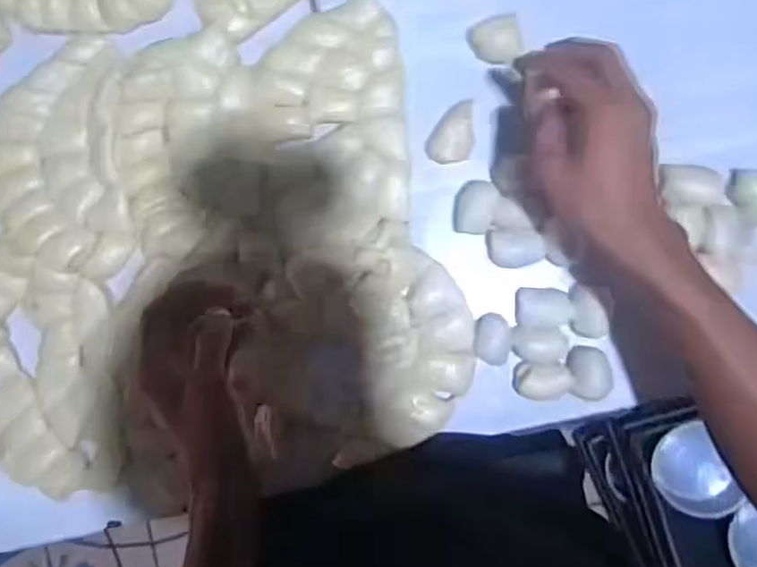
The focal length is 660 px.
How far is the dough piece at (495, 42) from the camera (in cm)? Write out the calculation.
Endpoints: (466, 40), (524, 40)
Real size ≈ 4.6 cm
Apparent size = 524 - 466 = 58 px
Depth = focal length · real size / apparent size = 660 · 4.6 / 58 = 52.3 cm
